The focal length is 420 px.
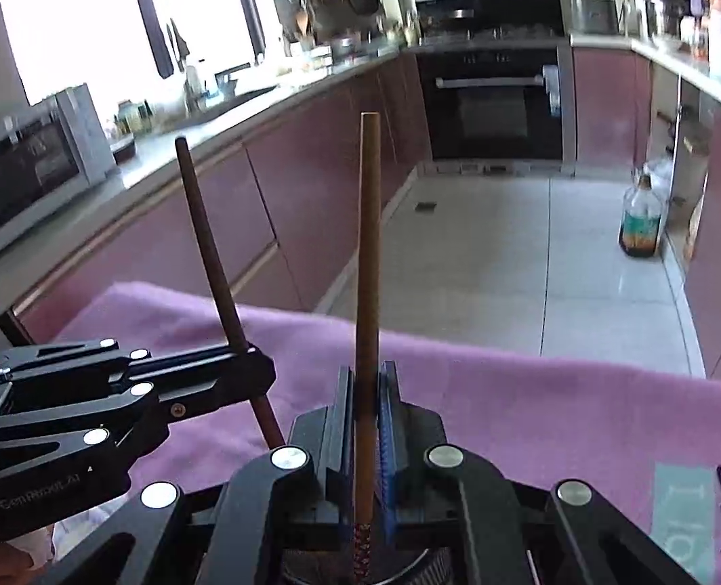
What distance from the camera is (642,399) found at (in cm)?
23.7

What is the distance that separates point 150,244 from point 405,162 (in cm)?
169.3

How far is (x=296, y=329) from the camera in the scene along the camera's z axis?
37.0cm

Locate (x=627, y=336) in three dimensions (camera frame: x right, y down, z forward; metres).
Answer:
(0.858, 0.149, 1.136)

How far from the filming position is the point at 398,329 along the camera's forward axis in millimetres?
1421

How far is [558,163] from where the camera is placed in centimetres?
199.5

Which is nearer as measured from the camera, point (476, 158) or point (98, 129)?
point (98, 129)

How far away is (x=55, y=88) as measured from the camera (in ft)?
3.31

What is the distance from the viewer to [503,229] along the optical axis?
1.76 metres

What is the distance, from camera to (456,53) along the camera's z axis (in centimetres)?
182.5

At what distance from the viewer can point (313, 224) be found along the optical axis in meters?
1.38

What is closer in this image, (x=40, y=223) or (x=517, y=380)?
(x=517, y=380)

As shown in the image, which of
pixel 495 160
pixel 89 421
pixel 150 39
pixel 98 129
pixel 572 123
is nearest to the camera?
pixel 89 421

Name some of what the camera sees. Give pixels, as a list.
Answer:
- dark chopstick (208, 242)

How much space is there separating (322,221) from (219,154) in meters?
0.56

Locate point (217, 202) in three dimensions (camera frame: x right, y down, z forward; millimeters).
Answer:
(-345, -216, 949)

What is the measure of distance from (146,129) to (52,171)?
2.315 ft

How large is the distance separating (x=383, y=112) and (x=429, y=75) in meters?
0.38
